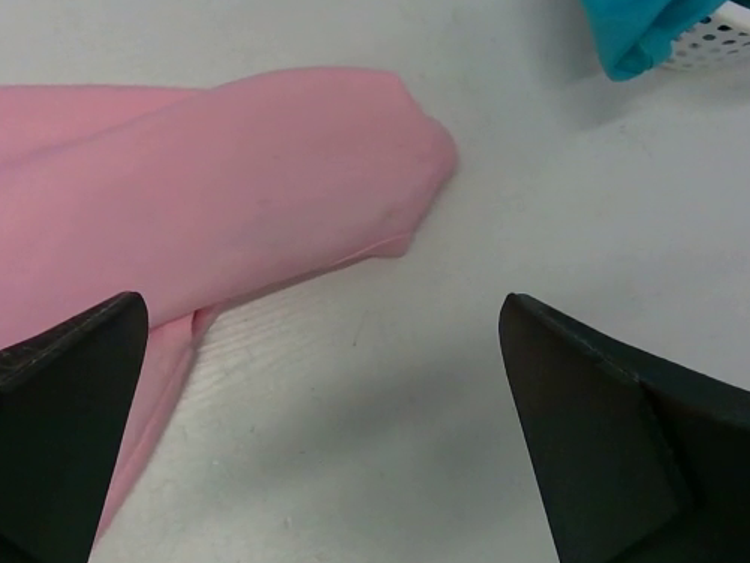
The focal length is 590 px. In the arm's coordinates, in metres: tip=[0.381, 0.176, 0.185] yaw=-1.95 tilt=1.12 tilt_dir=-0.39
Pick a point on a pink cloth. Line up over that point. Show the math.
Pink cloth: pixel (8, 207)
Spot straight below the gripper: (308, 341)
Gap right in the picture ~ -0.173 m
Gap up in the picture ~ 0.072 m
Picture right, in the arm's axes = (cos(yaw), sin(yaw)) = (cos(-1.95), sin(-1.95)) = (-0.370, -0.929)
Picture up, in the arm's axes = (-sin(yaw), cos(yaw)) = (0.929, -0.370)
Move = gap right * picture right + gap up * picture up = -0.173 * (-0.370, -0.929) + 0.072 * (0.929, -0.370) = (0.131, 0.134) m
Goal = tip + move = (0.381, 0.176) + (0.131, 0.134) = (0.512, 0.310) m
Distance to move = sqrt(0.131**2 + 0.134**2) = 0.187 m
Lined up before moving (within 0.02 m)? 0.187 >= 0.02, so no
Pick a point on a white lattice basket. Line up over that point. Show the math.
White lattice basket: pixel (737, 32)
Spot straight below the gripper: (308, 341)
Gap right in the picture ~ 0.230 m
Gap up in the picture ~ 0.162 m
Picture right, in the arm's axes = (cos(yaw), sin(yaw)) = (cos(-1.95), sin(-1.95)) = (-0.370, -0.929)
Picture up, in the arm's axes = (-sin(yaw), cos(yaw)) = (0.929, -0.370)
Move = gap right * picture right + gap up * picture up = 0.230 * (-0.370, -0.929) + 0.162 * (0.929, -0.370) = (0.065, -0.274) m
Goal = tip + move = (0.381, 0.176) + (0.065, -0.274) = (0.446, -0.098) m
Distance to move = sqrt(0.065**2 + (-0.274)**2) = 0.282 m
Lined up before moving (within 0.02 m)? 0.282 >= 0.02, so no
